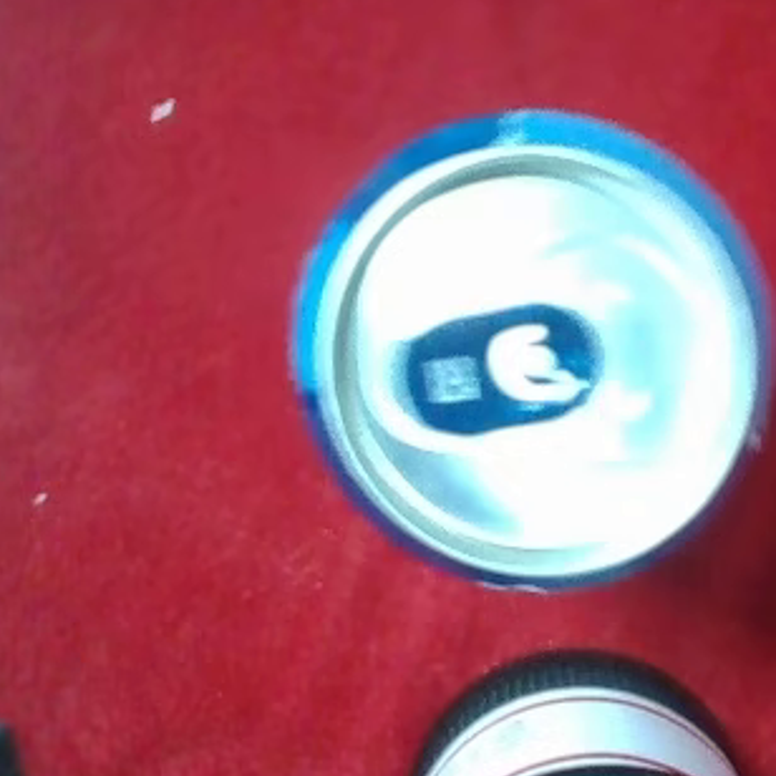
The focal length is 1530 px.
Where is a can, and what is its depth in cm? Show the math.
Position in the image: (532, 333)
Opposite edges: (367, 178), (702, 513)
Apparent size = √((702 - 367)² + (513 - 178)²) = 474 px
Actual size ≈ 6.1 cm
Distance = focal length · actual size / apparent size = 1530 · 6.1 / 474 = 19.7 cm
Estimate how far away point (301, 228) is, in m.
0.35
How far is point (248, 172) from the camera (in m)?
0.35
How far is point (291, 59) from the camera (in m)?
0.35
